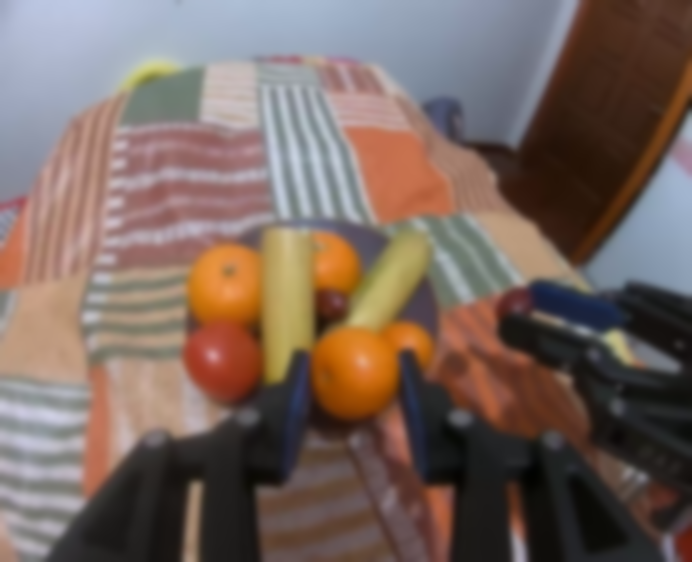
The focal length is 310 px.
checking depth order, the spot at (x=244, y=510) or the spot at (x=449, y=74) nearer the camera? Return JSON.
{"answer": "spot at (x=244, y=510)"}

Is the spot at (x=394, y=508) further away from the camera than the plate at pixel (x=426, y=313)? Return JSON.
{"answer": false}

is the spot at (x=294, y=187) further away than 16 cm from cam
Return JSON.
{"answer": true}

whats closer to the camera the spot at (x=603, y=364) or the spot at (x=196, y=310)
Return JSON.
{"answer": "spot at (x=603, y=364)"}

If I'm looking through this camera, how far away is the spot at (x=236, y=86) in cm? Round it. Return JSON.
{"answer_cm": 38}

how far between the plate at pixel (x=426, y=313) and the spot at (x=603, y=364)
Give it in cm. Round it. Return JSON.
{"answer_cm": 15}

